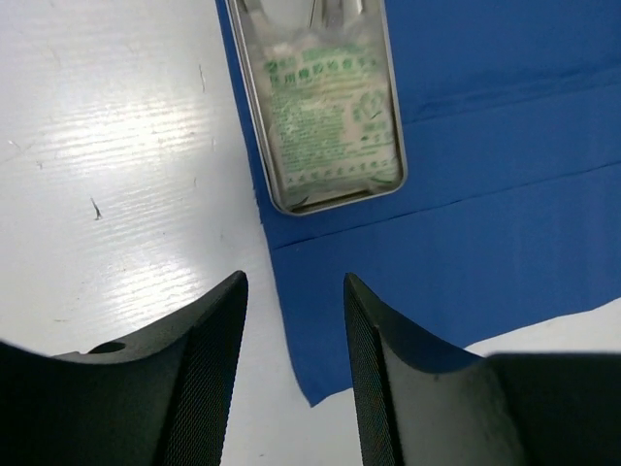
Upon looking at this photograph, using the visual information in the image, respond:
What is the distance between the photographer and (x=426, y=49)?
0.268 meters

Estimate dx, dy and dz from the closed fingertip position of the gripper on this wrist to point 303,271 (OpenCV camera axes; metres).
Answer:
(0.002, 0.008, 0.127)

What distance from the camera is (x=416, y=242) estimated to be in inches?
11.63

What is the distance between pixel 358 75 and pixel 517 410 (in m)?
0.225

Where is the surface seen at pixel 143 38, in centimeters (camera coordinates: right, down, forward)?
(-9.9, -11.8, 22.4)

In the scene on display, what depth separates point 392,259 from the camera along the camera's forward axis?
0.962ft

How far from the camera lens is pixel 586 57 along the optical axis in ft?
0.986

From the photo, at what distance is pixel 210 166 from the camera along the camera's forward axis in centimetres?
24.9

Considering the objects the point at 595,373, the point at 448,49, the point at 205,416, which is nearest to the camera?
the point at 595,373

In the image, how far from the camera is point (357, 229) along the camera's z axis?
0.281m

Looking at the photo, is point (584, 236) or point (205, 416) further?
point (584, 236)

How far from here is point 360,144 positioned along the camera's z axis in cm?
23.1

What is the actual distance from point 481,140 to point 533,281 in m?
0.137

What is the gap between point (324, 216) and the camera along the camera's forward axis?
27.4 cm

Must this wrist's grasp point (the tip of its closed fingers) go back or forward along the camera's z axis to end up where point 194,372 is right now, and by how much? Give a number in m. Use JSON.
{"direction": "back", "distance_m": 0.067}

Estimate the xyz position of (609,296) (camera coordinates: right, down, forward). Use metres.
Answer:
(0.288, 0.059, 0.360)

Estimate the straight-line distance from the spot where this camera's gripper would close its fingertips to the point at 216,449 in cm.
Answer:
6.4

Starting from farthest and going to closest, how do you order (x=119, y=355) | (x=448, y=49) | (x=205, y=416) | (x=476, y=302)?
1. (x=476, y=302)
2. (x=448, y=49)
3. (x=205, y=416)
4. (x=119, y=355)

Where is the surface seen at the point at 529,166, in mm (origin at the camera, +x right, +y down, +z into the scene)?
(181, -57, 309)

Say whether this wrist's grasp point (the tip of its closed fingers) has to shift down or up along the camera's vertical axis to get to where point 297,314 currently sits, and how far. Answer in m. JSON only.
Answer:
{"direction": "down", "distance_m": 0.041}

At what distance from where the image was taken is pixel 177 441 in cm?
7.5

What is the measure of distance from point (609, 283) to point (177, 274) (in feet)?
1.276

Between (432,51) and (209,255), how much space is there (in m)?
0.213

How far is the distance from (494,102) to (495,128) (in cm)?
2.0

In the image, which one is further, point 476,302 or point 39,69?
point 476,302

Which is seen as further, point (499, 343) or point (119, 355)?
point (499, 343)

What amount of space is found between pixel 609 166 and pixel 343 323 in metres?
0.271
